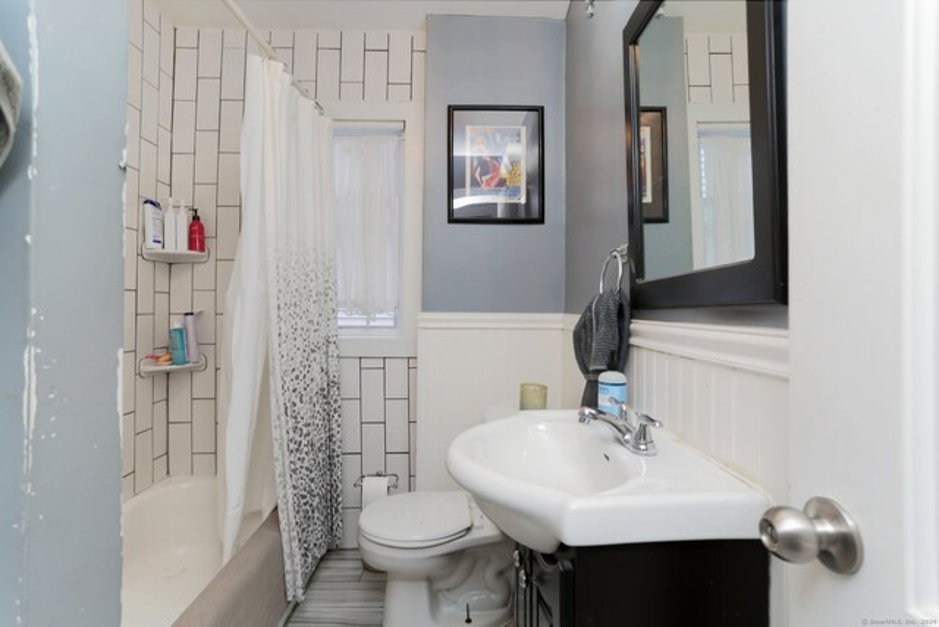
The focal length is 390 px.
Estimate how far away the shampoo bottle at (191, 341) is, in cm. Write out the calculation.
Edge pixels: (190, 311), (193, 363)
True size: about 23.7 cm
Size in pixels = sqrt((193 - 190)^2 + (363 - 311)^2) = 52 px
Distance = focal length * true size / size in pixels = 390 * 23.7 / 52 = 177.8 cm
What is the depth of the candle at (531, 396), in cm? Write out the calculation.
Edge pixels: (519, 396), (547, 396)
True size: about 10.8 cm
Size in pixels = 547 - 519 = 28 px
Distance = focal length * true size / size in pixels = 390 * 10.8 / 28 = 150.4 cm
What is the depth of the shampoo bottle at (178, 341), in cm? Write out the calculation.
Edge pixels: (177, 317), (180, 364)
True size: about 21.3 cm
Size in pixels = sqrt((180 - 177)^2 + (364 - 317)^2) = 47 px
Distance = focal length * true size / size in pixels = 390 * 21.3 / 47 = 176.7 cm
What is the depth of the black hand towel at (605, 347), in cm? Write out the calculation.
Edge pixels: (601, 292), (596, 408)
True size: about 31.3 cm
Size in pixels = sqrt((601 - 596)^2 + (408 - 292)^2) = 116 px
Distance = focal length * true size / size in pixels = 390 * 31.3 / 116 = 105.2 cm
